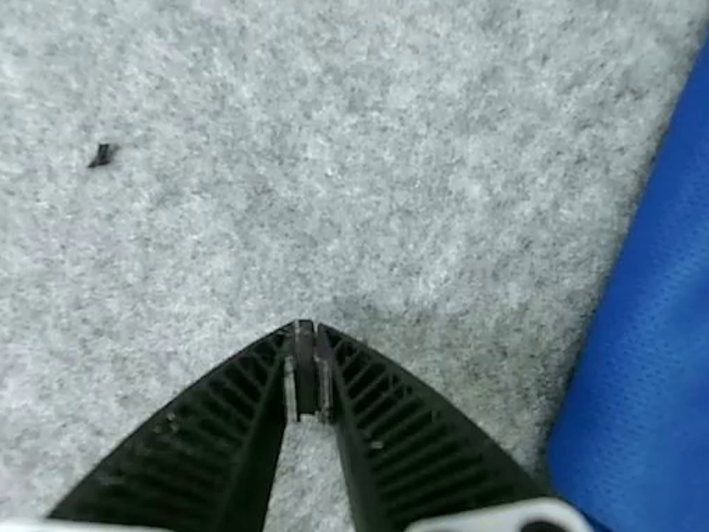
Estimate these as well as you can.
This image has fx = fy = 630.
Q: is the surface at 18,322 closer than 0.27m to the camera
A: Yep
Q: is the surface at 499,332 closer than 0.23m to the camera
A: Yep
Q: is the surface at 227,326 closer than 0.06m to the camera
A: Nope
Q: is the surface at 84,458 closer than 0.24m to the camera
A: Yep
